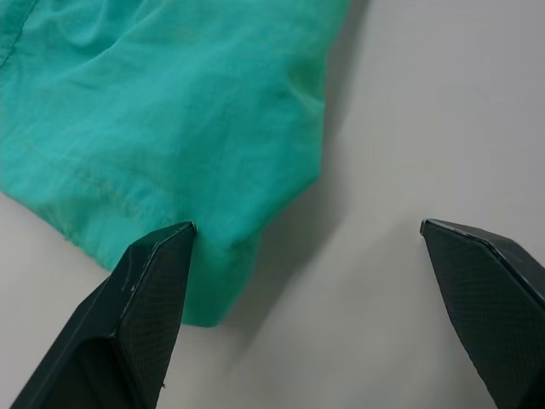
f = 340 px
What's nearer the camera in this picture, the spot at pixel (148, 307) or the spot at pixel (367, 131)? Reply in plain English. That's the spot at pixel (148, 307).
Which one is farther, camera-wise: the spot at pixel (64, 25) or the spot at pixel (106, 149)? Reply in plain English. It's the spot at pixel (64, 25).
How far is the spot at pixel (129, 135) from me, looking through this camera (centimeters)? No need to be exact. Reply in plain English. Looks like 11 cm.
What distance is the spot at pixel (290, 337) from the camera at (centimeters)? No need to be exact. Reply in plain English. It's about 12 cm away.
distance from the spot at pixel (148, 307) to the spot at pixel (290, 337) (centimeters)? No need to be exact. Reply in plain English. My estimate is 6 cm.
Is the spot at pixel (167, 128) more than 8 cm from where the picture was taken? Yep
